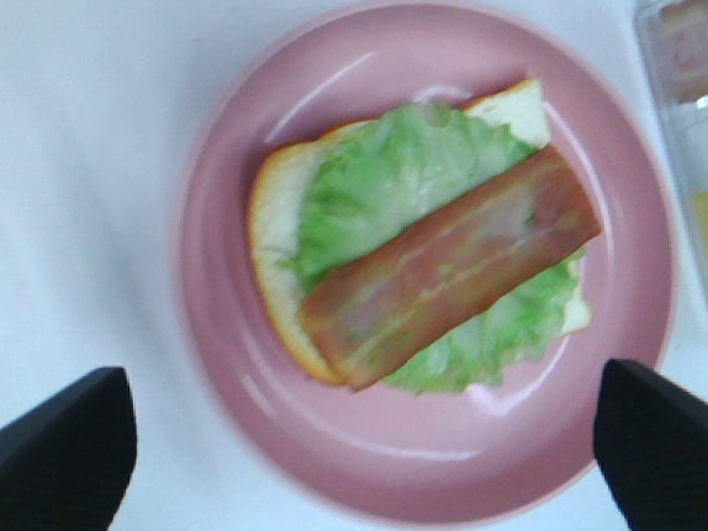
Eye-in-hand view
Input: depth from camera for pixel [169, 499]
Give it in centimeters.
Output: 24.4
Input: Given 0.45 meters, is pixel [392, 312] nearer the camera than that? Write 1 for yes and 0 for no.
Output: 1
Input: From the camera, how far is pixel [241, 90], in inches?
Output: 8.3
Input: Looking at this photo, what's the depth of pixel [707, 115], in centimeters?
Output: 26.7
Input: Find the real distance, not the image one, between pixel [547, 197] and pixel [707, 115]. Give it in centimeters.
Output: 9.7
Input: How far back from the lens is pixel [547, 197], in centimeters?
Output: 23.3
